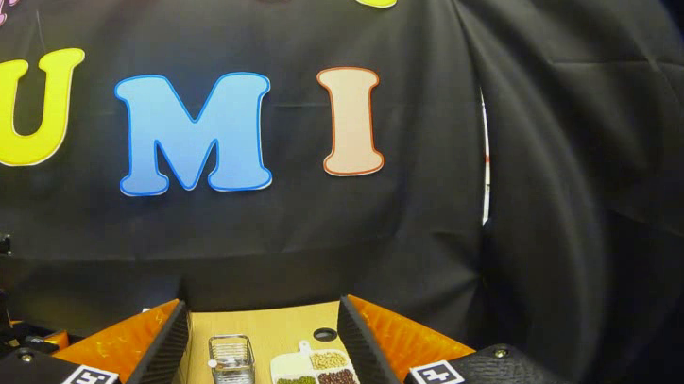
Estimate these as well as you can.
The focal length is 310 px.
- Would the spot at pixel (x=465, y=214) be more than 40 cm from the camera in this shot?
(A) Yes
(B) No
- (A)
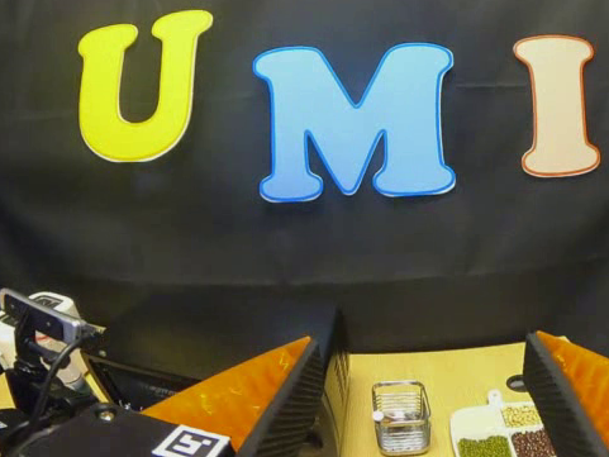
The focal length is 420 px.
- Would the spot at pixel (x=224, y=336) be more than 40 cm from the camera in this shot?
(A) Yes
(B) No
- (A)
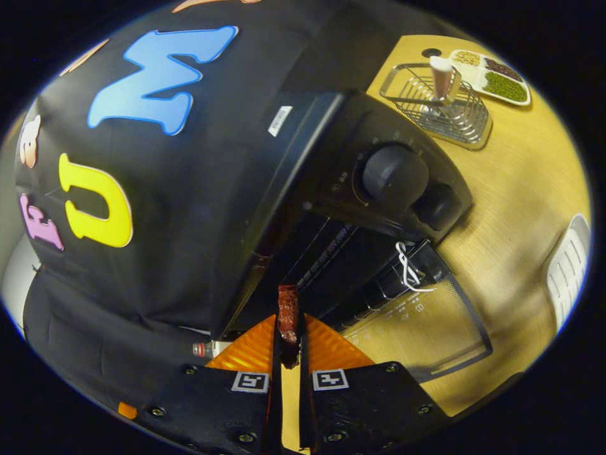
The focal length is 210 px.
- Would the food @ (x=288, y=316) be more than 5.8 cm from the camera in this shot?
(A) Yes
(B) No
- (A)
